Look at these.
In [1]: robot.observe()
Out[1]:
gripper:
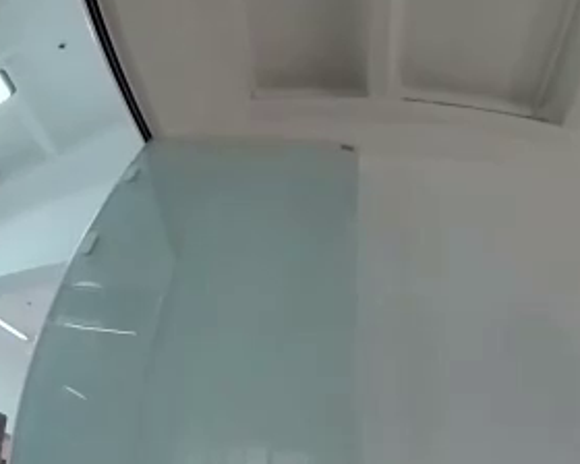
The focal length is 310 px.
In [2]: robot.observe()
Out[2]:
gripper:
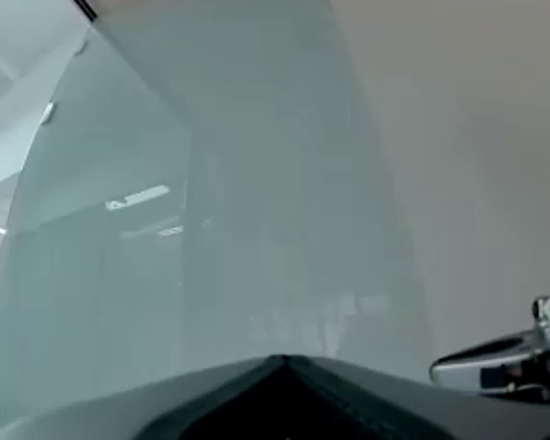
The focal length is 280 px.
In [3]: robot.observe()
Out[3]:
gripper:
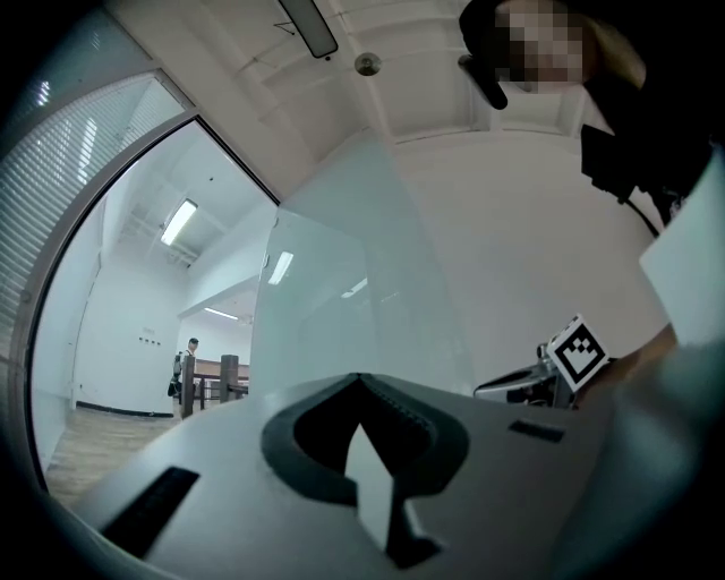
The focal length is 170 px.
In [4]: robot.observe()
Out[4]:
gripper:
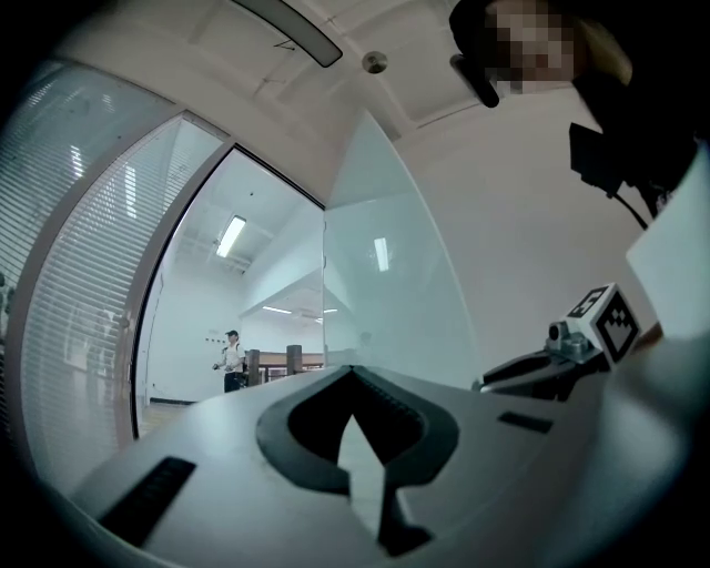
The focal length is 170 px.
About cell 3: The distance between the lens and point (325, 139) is 1.78 meters.
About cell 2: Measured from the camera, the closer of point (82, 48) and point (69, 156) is point (69, 156).
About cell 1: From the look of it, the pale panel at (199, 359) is 0.77 meters from the camera.
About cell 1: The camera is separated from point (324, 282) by 0.86 meters.
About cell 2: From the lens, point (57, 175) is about 0.67 meters away.
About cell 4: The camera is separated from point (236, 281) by 3.70 meters.
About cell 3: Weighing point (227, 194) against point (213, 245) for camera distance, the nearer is point (227, 194).
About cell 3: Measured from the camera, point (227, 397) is 1.31 meters away.
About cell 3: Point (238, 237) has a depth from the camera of 2.36 meters.
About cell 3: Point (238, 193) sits 2.19 meters from the camera.
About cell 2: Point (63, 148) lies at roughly 0.70 meters from the camera.
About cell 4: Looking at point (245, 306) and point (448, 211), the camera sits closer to point (448, 211).
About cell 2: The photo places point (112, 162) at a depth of 0.65 meters.
